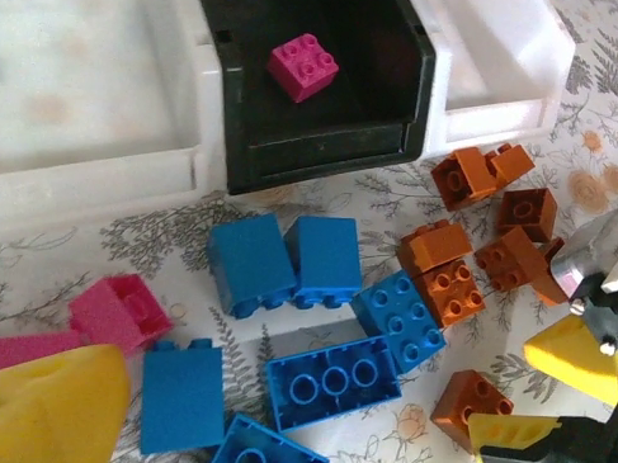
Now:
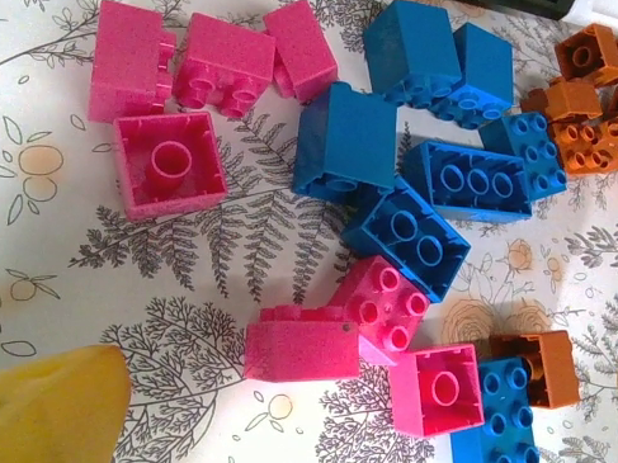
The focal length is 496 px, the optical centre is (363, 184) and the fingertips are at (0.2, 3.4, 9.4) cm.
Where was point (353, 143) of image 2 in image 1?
[173, 413]
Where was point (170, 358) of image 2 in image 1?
out of view
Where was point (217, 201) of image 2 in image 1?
out of view
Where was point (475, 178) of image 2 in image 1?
[331, 377]
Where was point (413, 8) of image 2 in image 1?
[233, 228]
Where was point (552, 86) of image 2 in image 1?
[414, 239]
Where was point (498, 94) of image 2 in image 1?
[341, 282]
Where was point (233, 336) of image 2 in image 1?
out of view
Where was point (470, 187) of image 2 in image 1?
[325, 390]
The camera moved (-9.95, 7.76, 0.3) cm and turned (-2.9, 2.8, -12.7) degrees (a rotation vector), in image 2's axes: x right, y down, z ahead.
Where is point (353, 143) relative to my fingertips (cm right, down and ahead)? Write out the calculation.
Same point in image 1: (173, 413)
Lens distortion: small
Corrected for the turn = (173, 413) rotated by (2.9, -2.8, 12.7) degrees = (105, 338)
Disparity in x = 105 - 353 = -248 px
Pixels from centre = 105 - 363 = -258 px
Depth = (focal length * move right - pixels from centre * move ahead) / disparity = (496 * (-9.95) - (-258) * 0.3) / (-248) = (-4935.2 - (-77.4)) / (-248) = -4857.8 / (-248) = 19.6 cm
Right of the camera = (x - centre x) * depth / focal length = (353 - 363) * 19.6 / 496 = -0.4 cm
Down from the camera = (y - centre y) * depth / focal length = (143 - 184) * 19.6 / 496 = -1.6 cm
From the fingertips = (right, down, depth) - fingertips = (-0.4, -1.6, 19.6) - (0.2, 3.4, 9.4) = (-0.6, -5.0, 10.2) cm
Between the fingers? no
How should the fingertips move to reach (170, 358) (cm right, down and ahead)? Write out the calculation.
Same point in image 1: out of view, so can't triangulate
Depth ~ 17.0 cm
Right of the camera = (x - centre x) * depth / focal length = (170 - 363) * 17.0 / 496 = -6.6 cm
Down from the camera = (y - centre y) * depth / focal length = (358 - 184) * 17.0 / 496 = 6.0 cm
From the fingertips = (right, down, depth) - fingertips = (-6.6, 6.0, 17.0) - (0.2, 3.4, 9.4) = (-6.8, 2.6, 7.6) cm
Between the fingers? no
